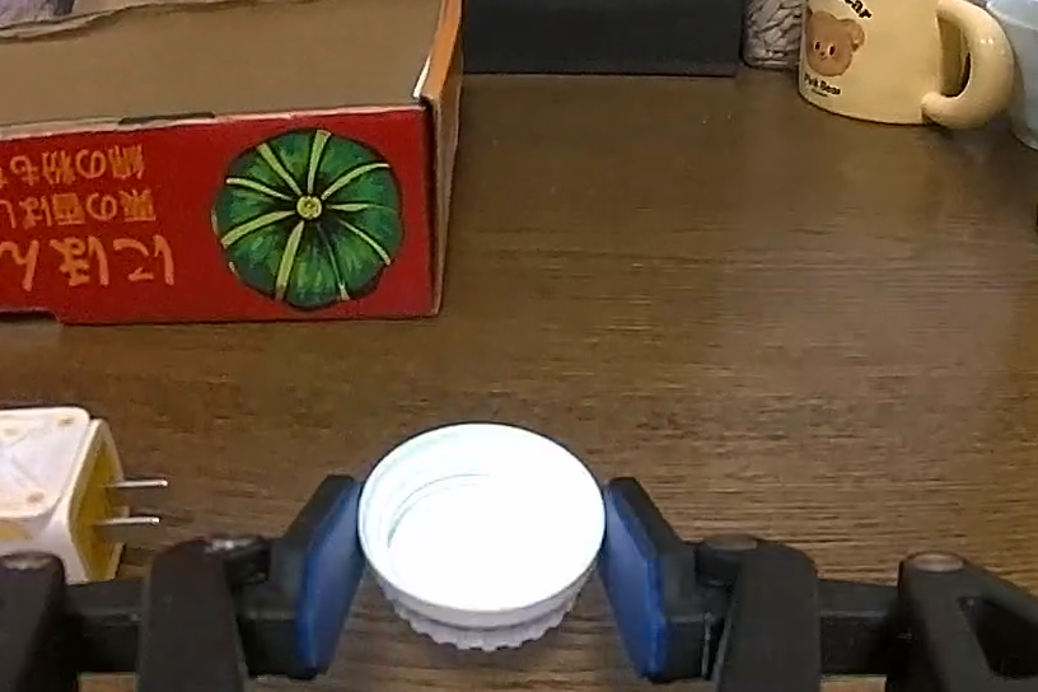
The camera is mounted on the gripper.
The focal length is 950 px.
Input: Ignore everything else; how wide is the white lid (cm)? Format: JSON
Output: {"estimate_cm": 3.5}
Input: Please report the distance between the lens and the white lid. [cm] Format: JSON
Output: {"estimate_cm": 13.5}
